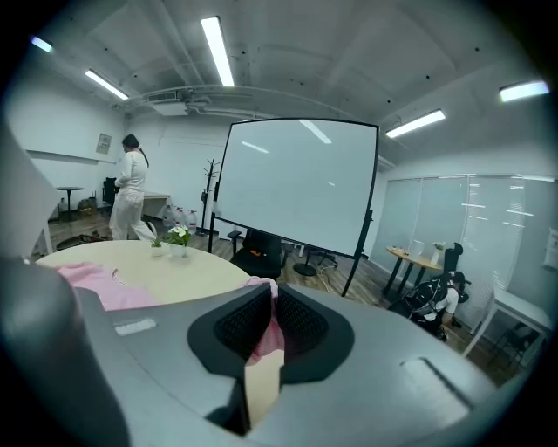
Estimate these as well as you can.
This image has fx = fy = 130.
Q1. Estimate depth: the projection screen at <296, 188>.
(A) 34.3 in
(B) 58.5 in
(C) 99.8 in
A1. A

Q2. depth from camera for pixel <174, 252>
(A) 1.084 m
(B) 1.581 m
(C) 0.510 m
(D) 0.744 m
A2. C

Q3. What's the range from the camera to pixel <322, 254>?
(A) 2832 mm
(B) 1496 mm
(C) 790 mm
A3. A

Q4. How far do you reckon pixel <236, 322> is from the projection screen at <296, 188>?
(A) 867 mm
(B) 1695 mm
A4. A

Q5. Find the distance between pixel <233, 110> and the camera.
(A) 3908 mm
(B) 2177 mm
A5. B

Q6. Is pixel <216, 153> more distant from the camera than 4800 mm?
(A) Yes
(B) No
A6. B

